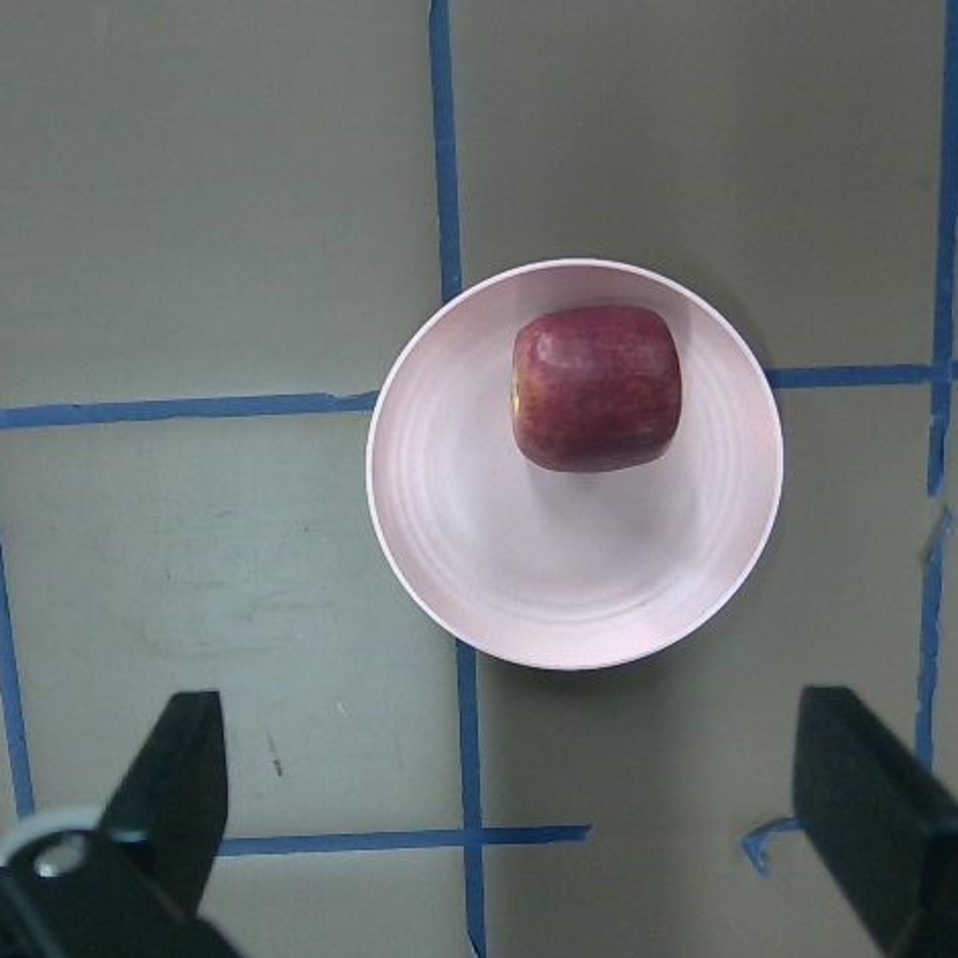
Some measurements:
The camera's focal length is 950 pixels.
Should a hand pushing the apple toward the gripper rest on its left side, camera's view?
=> No
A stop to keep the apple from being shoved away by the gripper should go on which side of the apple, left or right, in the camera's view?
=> Right
